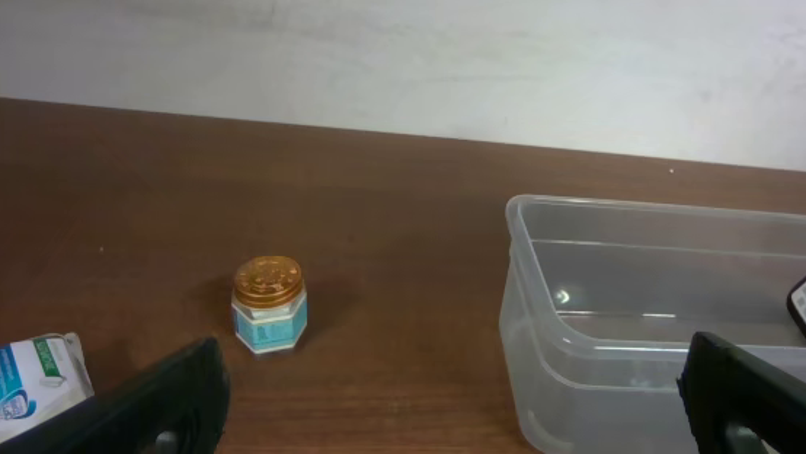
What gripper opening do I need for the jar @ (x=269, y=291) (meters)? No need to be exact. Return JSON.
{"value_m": 0.04}

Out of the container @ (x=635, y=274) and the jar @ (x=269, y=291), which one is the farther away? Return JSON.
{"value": "container"}

